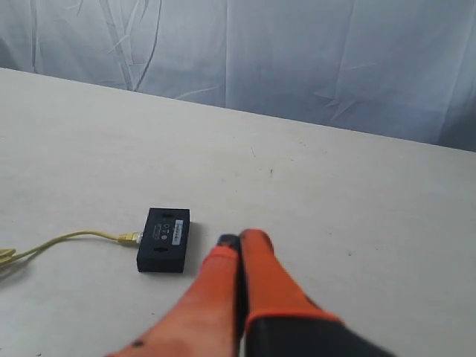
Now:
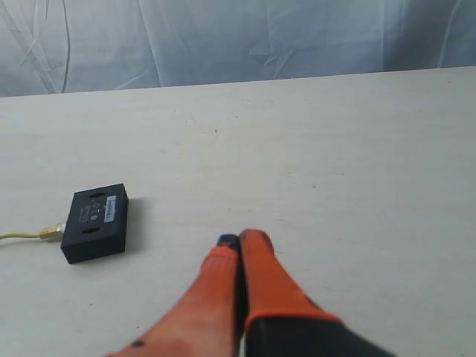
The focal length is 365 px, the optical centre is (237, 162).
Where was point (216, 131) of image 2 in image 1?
[271, 171]
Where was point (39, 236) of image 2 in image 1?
[117, 240]
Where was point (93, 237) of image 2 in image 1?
[162, 256]
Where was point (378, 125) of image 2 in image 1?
[420, 203]
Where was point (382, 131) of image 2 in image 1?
[423, 211]
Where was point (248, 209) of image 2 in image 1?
[288, 260]
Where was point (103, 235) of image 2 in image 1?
[170, 256]
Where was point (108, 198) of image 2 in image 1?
[176, 221]
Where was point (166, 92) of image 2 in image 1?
[233, 118]
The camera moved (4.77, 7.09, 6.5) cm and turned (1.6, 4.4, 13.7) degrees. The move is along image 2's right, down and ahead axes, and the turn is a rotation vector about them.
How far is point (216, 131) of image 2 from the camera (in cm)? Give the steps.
Match in image 1: (271, 171)
Lens distortion: small
Corrected for the turn = (271, 171) rotated by (-1.6, -4.4, -13.7) degrees = (246, 176)
Disparity in y = 176 - 131 = 45 px
Pixels from centre = 176 - 162 = 14 px
Depth = (focal length * move down - pixels from centre * move ahead) / disparity = (365 * 7.09 - 14 * 6.5) / 45 = (2587.85 - 91) / 45 = 2496.85 / 45 = 55.5 cm
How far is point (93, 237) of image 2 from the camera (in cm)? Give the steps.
Match in image 1: (162, 256)
Lens distortion: small
Corrected for the turn = (162, 256) rotated by (-1.6, -4.4, -13.7) degrees = (158, 287)
Disparity in x = 158 - 93 = 65 px
Pixels from centre = 158 - 237 = -79 px
Depth = (focal length * move right - pixels from centre * move ahead) / disparity = (365 * 4.77 - (-79) * 6.5) / 65 = (1741.05 - (-513.5)) / 65 = 2254.55 / 65 = 34.7 cm
